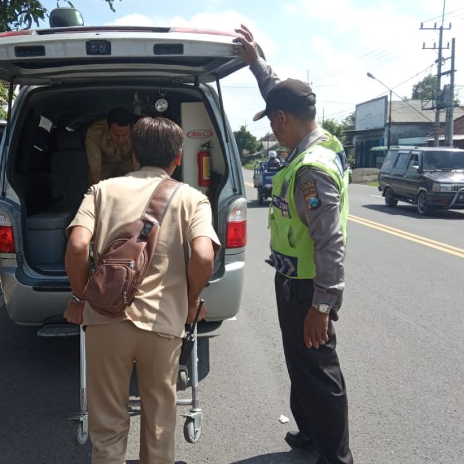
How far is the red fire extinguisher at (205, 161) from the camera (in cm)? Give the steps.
Opposite edges: (205, 142), (205, 187)
Physical span ≈ 37.2 cm
Span in pixels = 187 - 142 = 45 px
Focal length ≈ 580 px
Depth = focal length * physical span / span in pixels = 580 * 37.2 / 45 = 479.5 cm
